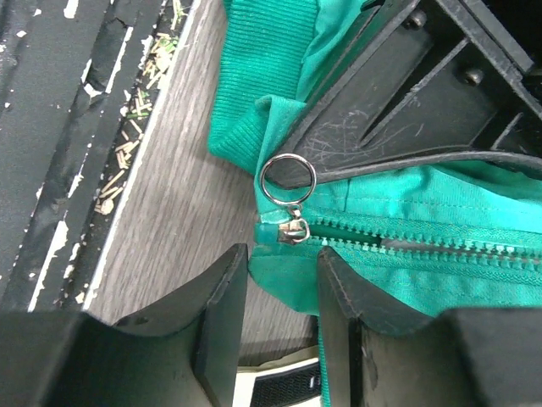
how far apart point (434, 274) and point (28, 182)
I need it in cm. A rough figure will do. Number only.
16
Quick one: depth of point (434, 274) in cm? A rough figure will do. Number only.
13
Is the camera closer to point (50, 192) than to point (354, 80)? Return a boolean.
false
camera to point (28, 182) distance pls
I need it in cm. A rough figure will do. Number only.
14
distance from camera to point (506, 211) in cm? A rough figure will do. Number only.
13
